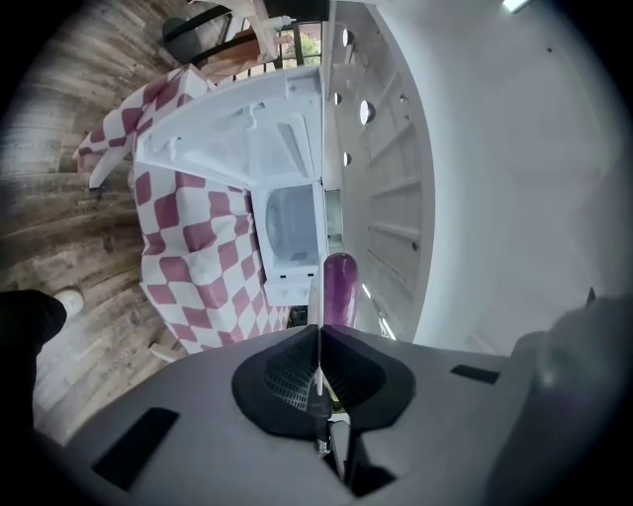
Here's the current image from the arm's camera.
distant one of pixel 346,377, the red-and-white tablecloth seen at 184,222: the red-and-white tablecloth seen at 184,222
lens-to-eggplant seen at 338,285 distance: 5.6 in
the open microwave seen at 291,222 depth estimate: 28.6 in
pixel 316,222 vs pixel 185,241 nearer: pixel 185,241
